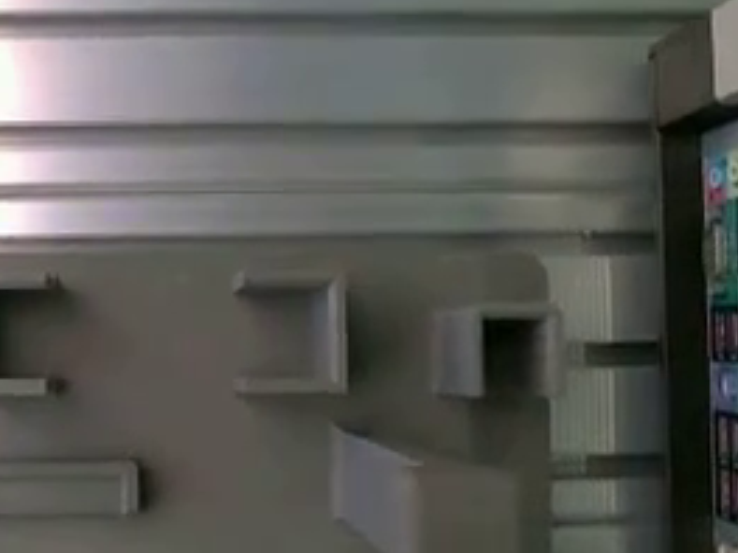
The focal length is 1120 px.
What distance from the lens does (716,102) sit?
0.366 meters

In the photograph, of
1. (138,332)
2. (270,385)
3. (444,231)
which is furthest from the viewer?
(444,231)

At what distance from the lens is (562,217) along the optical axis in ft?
1.356

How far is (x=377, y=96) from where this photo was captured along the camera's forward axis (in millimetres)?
402

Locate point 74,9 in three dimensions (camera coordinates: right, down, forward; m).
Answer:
(-0.104, -0.094, 0.384)

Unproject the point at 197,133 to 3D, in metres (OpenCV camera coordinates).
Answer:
(-0.061, -0.051, 0.391)

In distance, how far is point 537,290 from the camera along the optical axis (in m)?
0.405

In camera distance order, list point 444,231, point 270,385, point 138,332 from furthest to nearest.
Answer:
point 444,231
point 138,332
point 270,385

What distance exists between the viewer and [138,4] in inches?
15.27

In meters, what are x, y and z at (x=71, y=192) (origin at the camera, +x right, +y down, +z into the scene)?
(-0.104, -0.030, 0.381)

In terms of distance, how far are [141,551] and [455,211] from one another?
16.2 centimetres

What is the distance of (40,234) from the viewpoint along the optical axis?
0.378 metres

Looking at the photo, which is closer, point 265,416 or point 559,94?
point 265,416

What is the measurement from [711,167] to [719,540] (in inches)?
4.96

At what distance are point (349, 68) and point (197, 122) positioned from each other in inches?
2.25

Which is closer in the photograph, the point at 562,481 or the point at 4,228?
the point at 4,228

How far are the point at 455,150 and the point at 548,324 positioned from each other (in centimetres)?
7.9

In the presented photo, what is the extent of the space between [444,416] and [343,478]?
0.044 m

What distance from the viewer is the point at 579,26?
1.383 feet

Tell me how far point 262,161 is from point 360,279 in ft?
0.177

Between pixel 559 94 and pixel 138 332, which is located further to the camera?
pixel 559 94

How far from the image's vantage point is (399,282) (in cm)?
39.5

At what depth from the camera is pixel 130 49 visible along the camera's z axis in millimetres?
386
